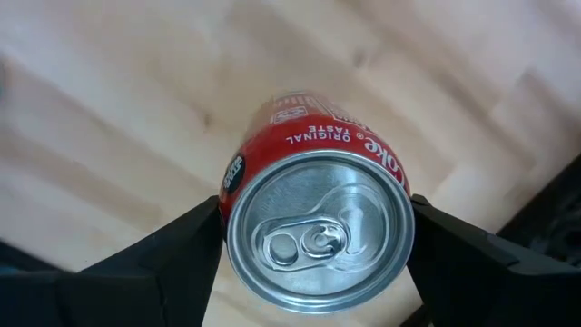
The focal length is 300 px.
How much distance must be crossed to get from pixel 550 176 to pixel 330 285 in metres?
0.277

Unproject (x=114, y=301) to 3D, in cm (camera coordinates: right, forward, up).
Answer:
(-2.7, 4.5, -2.1)

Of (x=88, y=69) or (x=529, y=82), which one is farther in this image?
(x=529, y=82)

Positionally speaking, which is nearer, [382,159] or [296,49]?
[382,159]

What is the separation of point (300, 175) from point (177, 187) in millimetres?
185

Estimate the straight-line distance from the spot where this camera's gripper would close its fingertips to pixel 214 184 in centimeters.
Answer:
15.2

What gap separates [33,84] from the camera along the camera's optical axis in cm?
20.8

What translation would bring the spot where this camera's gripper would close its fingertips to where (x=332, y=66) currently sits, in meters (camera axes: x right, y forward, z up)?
(0.022, 0.108, 0.089)

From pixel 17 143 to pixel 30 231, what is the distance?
3.06 inches

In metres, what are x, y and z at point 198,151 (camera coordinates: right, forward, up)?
(-0.071, 0.232, 0.009)

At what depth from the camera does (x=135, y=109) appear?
219 mm

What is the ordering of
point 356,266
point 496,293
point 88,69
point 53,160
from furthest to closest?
point 53,160 > point 88,69 > point 356,266 > point 496,293

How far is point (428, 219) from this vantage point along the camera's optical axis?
0.296 ft

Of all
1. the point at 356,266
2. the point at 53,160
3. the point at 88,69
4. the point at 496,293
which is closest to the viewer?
the point at 496,293

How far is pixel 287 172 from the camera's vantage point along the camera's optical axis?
0.271ft

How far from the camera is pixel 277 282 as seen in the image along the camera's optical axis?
0.092 meters

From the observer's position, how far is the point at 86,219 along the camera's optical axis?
0.246 metres

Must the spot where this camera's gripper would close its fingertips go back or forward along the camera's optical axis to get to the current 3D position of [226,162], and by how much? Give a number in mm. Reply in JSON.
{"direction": "forward", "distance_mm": 128}

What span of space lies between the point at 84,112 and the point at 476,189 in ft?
1.071

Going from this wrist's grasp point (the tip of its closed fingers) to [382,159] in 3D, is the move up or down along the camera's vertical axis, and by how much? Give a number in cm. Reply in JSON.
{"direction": "up", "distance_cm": 1.9}

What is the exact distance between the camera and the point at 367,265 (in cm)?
9.1

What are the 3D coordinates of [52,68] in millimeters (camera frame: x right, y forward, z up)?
(-167, 205, 66)

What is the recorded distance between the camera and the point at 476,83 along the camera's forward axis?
0.745 feet

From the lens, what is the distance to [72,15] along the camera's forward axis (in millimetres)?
195

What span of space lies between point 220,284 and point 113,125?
0.169 m

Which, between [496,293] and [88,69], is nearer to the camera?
[496,293]

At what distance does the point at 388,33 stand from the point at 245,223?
0.188 meters
